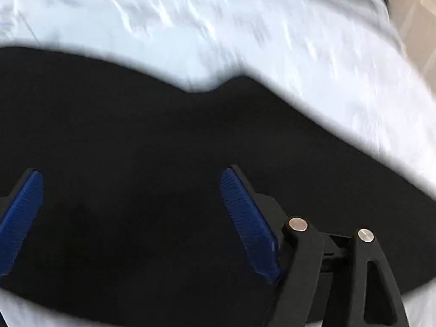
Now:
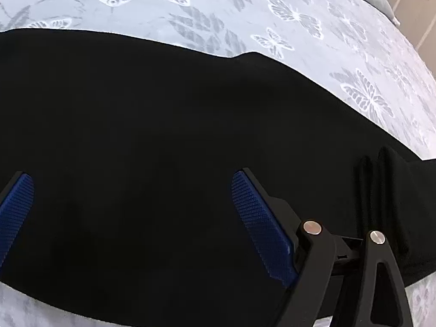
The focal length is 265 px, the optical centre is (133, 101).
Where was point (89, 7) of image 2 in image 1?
[117, 34]
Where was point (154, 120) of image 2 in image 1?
[187, 154]
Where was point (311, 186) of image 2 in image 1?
[327, 216]
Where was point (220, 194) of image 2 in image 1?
hidden
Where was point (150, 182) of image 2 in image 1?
[184, 213]
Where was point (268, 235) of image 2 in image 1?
on the gripper
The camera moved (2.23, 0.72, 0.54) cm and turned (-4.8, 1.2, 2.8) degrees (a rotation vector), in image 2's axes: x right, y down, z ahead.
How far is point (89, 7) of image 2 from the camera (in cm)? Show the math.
Same point in image 1: (117, 34)
Lens distortion: too large to triangulate
Depth ≈ 30.5 cm
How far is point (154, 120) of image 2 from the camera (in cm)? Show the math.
Same point in image 1: (187, 154)
Lens distortion: small
With the camera's turn undone = (187, 154) rotated by (4.8, -1.2, -2.8) degrees = (183, 129)
Disparity in x = 183 - 154 = 29 px
Pixels from centre = 183 - 133 = 50 px
Depth = (focal length × move right - pixels from centre × move ahead) / disparity = (265 × 2.23 - 50 × 0.54) / 29 = (590.95 - 27) / 29 = 563.95 / 29 = 19.4 cm
